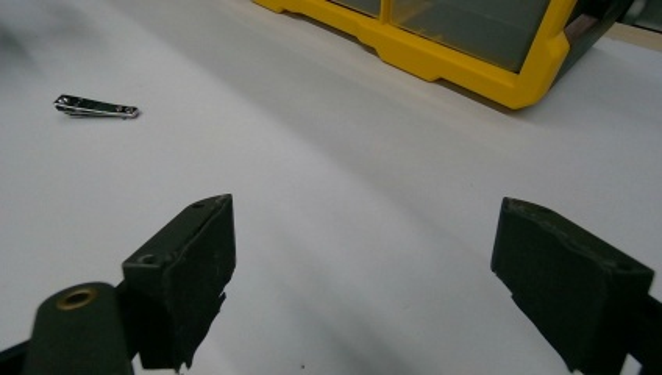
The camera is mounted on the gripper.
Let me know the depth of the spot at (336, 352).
About 14.2 centimeters from the camera.
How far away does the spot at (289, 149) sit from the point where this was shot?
It's about 22.1 centimeters away.
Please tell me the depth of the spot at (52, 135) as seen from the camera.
Around 24.2 centimeters.
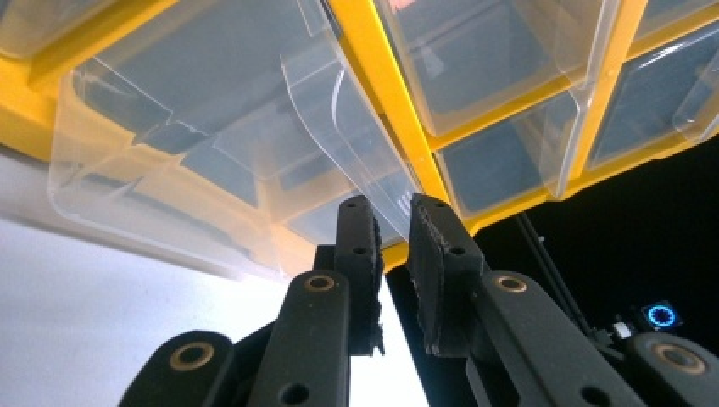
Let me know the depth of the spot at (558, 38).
About 15.4 centimeters from the camera.
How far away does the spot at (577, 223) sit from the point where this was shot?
It's about 227.6 centimeters away.
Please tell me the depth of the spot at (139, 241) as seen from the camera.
Around 14.9 centimeters.
